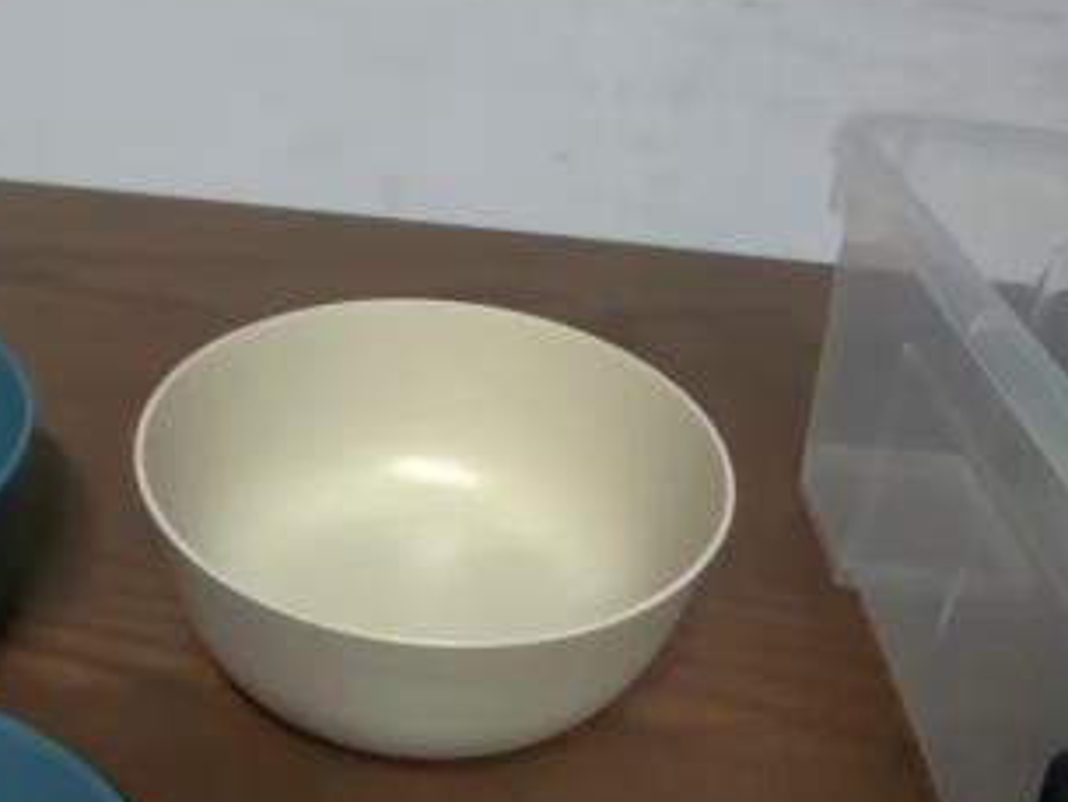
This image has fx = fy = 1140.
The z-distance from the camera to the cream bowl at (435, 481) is 0.399 m.
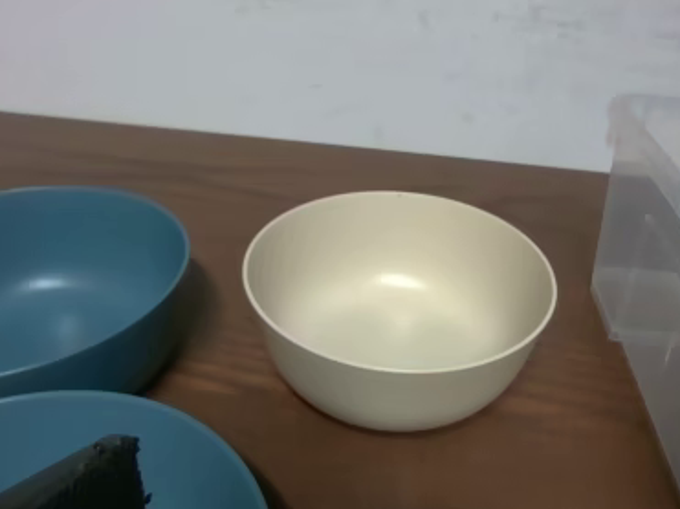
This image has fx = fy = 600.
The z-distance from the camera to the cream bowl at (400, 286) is 0.399 m.
